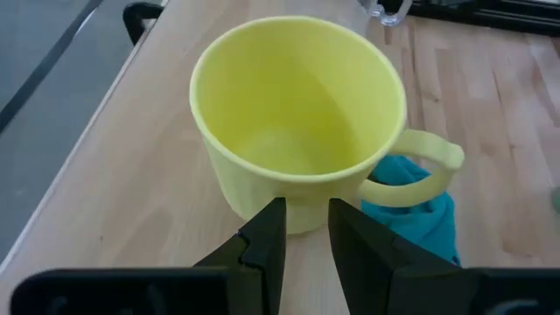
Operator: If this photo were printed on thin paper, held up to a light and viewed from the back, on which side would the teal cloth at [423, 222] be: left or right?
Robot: Left
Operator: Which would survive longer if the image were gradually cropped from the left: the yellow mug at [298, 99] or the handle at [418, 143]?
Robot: The handle
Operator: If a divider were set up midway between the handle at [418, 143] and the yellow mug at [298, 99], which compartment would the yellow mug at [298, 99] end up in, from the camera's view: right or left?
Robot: Left
